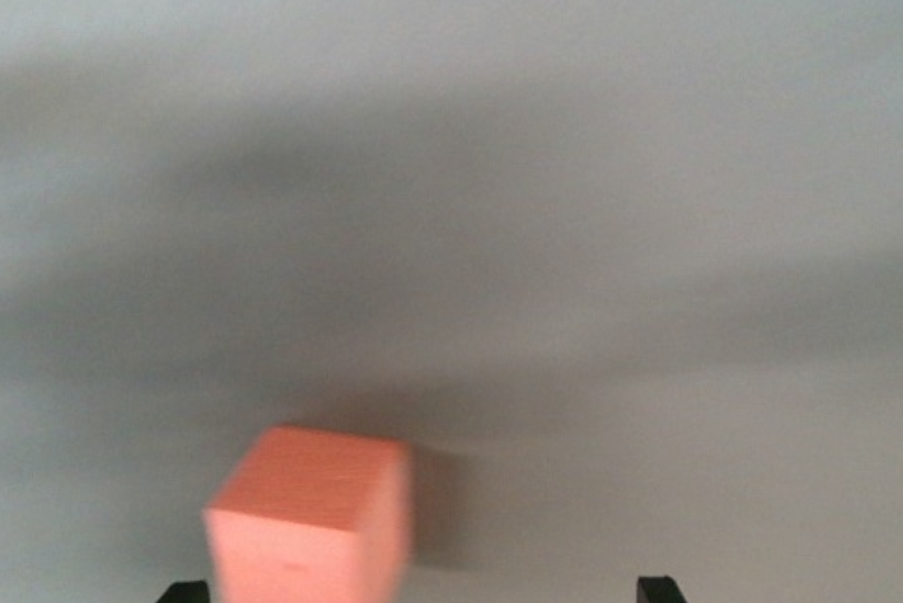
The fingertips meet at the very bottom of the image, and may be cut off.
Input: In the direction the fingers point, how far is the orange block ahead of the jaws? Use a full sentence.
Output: Only counting the approach direction, the orange block is forward of the fingertip plane by 86 mm.
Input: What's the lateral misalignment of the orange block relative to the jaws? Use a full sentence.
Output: The lateral shift required before the jaws line up with the orange block is 46 mm to the left.
